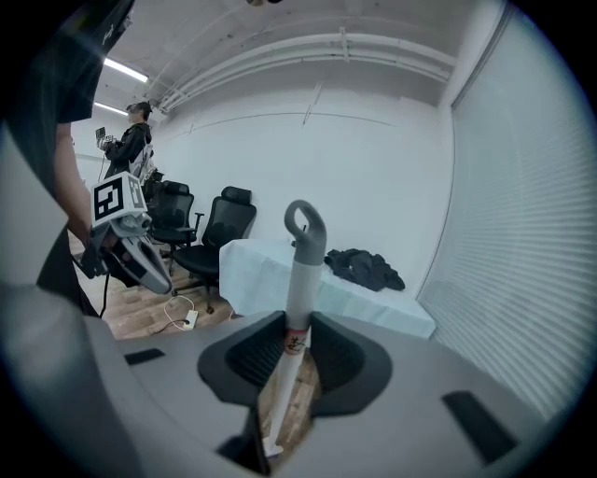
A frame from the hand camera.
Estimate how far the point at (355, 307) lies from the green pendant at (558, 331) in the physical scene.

Green pendant not visible

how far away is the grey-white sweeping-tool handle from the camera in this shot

10.1 centimeters

